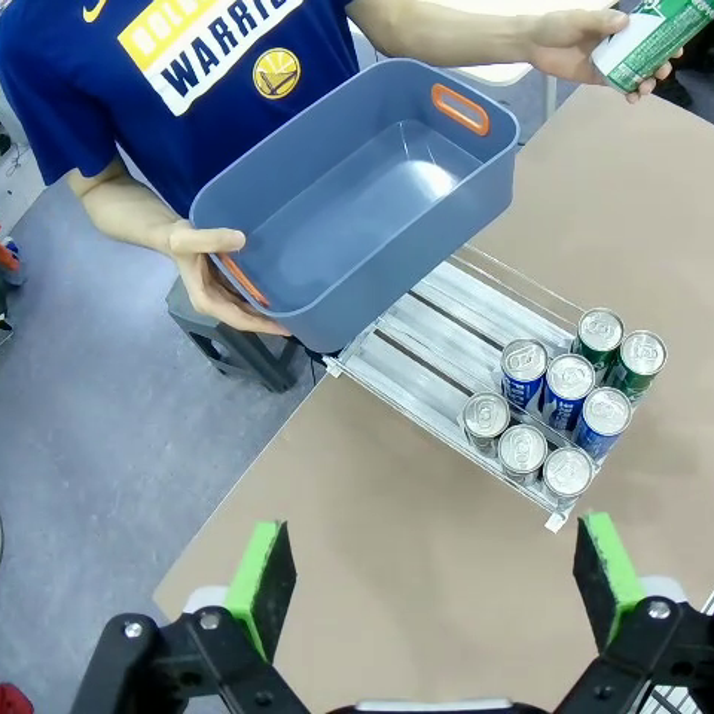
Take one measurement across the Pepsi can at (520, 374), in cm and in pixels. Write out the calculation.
Physical span ≈ 4.4 cm
Edge pixels: (503, 374), (545, 374)
Apparent span = 545 - 503 = 42 px
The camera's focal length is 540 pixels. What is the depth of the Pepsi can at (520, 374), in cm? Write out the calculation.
Depth = focal length × physical span / apparent span = 540 × 4.4 / 42 = 56.6 cm
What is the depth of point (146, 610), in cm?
147.8
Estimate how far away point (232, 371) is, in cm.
178.2
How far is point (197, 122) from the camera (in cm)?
52.1
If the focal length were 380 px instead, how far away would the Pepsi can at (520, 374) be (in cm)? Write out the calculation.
Depth = focal length × physical span / apparent span = 380 × 4.4 / 42 = 39.8 cm
